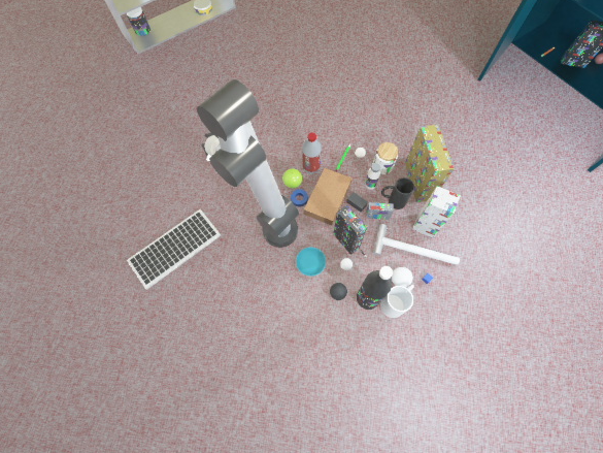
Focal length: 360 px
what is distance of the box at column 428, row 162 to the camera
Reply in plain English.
Somewhere near 1.16 meters.
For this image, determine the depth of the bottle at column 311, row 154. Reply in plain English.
1.24 meters from the camera.
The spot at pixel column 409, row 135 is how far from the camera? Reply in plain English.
Looks like 1.43 meters.
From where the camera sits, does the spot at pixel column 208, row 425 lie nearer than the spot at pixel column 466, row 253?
Yes
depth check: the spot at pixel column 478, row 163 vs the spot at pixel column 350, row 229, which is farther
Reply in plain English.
Farther: the spot at pixel column 478, row 163
